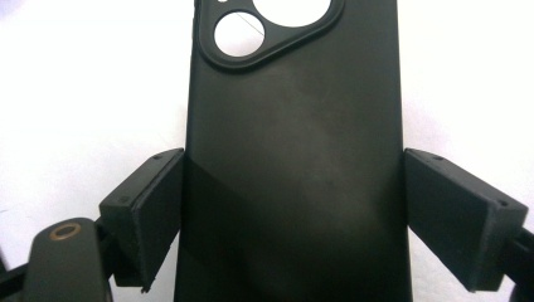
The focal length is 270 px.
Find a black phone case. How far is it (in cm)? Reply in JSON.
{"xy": [294, 235], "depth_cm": 8.0}
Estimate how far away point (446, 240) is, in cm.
7.0
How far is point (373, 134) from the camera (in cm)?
8.4
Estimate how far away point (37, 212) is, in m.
0.160
